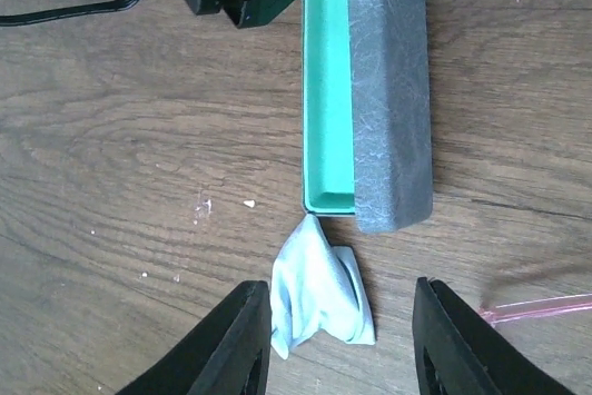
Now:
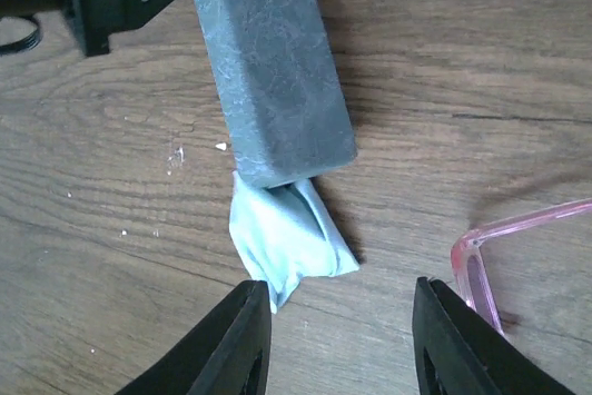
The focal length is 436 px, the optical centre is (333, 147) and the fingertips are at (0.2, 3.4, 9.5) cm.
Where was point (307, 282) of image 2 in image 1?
[324, 342]
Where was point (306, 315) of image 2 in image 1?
[319, 373]
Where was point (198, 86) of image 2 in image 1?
[232, 144]
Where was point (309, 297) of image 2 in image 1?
[324, 356]
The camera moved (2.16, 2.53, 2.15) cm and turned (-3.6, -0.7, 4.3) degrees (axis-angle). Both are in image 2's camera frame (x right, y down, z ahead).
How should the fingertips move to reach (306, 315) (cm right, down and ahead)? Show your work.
Match in image 1: (319, 373)
Lens distortion: small
With the camera's turn undone = (319, 373) rotated by (3.6, 0.7, -4.3) degrees = (340, 340)
Shift in x = 340 - 306 = 34 px
Pixels from centre = 340 - 333 = 7 px
Depth = (focal length · move right - pixels from centre · move ahead) / shift = (436 · 2.16 - 7 · 2.15) / 34 = (941.76 - 15.05) / 34 = 926.71 / 34 = 27.3 cm
Right of the camera = (x - centre x) · depth / focal length = (306 - 333) · 27.3 / 436 = -1.7 cm
Down from the camera = (y - centre y) · depth / focal length = (315 - 147) · 27.3 / 436 = 10.5 cm
From the fingertips = (right, down, depth) - fingertips = (-1.7, 10.5, 27.3) - (0.2, 3.4, 9.5) = (-1.9, 7.1, 17.8) cm
Between the fingers? no
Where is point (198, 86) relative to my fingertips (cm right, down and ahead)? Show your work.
Match in image 1: (232, 144)
Lens distortion: small
With the camera's turn undone = (232, 144) rotated by (3.6, 0.7, -4.3) degrees = (236, 124)
Shift in x = 236 - 198 = 38 px
Pixels from centre = 236 - 333 = -97 px
Depth = (focal length · move right - pixels from centre · move ahead) / shift = (436 · 2.16 - (-97) · 2.15) / 38 = (941.76 - (-208.55)) / 38 = 1150.31 / 38 = 30.3 cm
Right of the camera = (x - centre x) · depth / focal length = (198 - 333) · 30.3 / 436 = -9.4 cm
Down from the camera = (y - centre y) · depth / focal length = (86 - 147) · 30.3 / 436 = -4.2 cm
From the fingertips = (right, down, depth) - fingertips = (-9.4, -4.2, 30.3) - (0.2, 3.4, 9.5) = (-9.6, -7.6, 20.8) cm
Between the fingers? no
